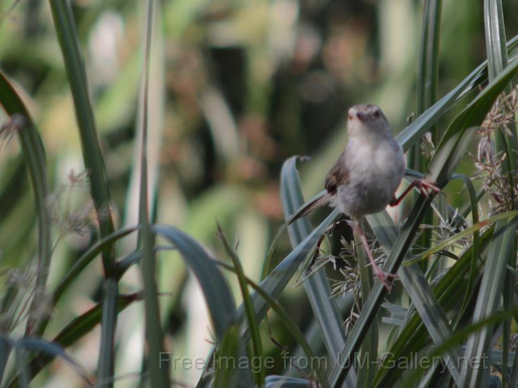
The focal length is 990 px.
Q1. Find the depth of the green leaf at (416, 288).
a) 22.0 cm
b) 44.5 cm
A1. b

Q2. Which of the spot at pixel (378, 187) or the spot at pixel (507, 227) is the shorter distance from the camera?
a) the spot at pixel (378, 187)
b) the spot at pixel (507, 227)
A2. b

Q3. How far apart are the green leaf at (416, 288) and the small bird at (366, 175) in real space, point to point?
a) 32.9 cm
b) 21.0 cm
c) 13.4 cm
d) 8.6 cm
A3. d

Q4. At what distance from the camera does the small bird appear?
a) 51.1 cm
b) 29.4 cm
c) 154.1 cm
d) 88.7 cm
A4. a

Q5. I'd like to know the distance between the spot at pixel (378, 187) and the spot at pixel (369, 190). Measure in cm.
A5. 0.5 cm

